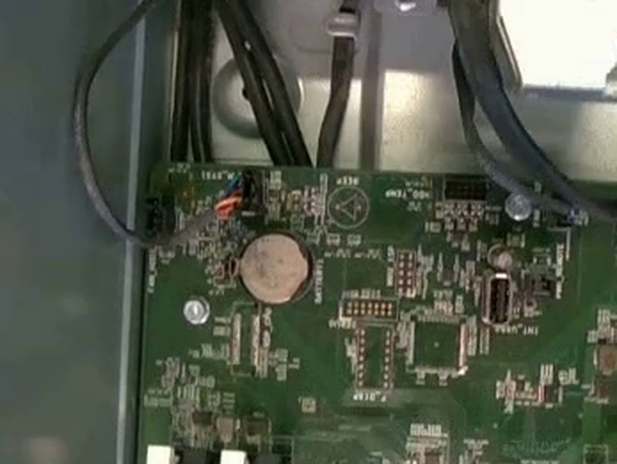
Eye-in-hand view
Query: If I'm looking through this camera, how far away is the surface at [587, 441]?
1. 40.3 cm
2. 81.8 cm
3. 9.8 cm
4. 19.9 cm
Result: 4
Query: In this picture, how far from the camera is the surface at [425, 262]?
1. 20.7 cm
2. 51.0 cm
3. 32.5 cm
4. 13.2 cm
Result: 1
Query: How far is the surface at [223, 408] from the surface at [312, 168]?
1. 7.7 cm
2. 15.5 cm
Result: 1
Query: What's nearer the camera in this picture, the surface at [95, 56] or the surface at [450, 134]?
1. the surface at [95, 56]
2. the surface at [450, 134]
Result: 1
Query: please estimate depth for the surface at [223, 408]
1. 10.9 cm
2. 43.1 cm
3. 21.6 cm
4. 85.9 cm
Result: 3
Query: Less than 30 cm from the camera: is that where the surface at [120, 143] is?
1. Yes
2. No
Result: 1
